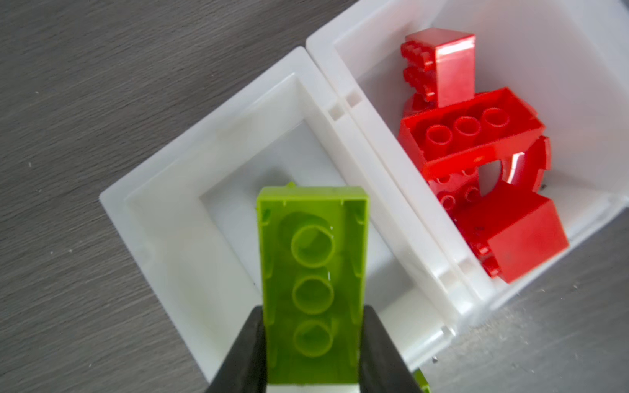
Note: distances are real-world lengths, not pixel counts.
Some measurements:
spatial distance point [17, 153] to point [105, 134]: 73 mm
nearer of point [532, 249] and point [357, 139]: Point [357, 139]
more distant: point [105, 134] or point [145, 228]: Point [105, 134]
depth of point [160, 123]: 199 mm
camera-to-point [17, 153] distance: 201 mm
